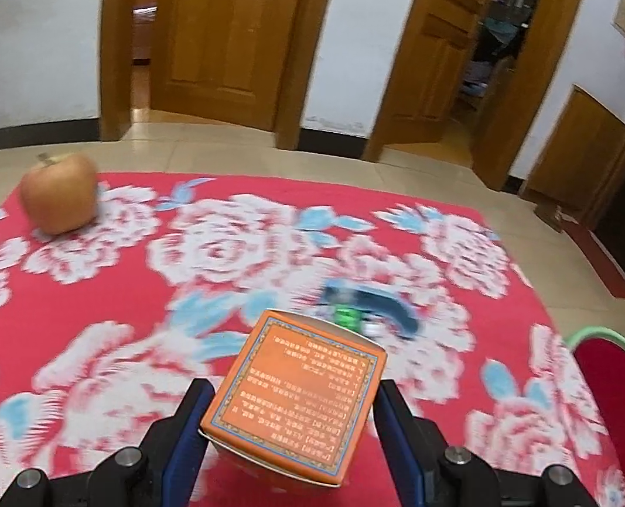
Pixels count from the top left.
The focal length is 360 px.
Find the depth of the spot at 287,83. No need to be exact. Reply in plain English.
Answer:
The depth is 5 feet.
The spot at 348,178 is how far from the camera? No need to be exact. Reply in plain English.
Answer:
Roughly 5 feet from the viewpoint.
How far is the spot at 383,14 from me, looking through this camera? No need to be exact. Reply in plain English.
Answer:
Its depth is about 4 feet.
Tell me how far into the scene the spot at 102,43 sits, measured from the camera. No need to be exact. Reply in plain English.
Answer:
I'd estimate 4 feet.
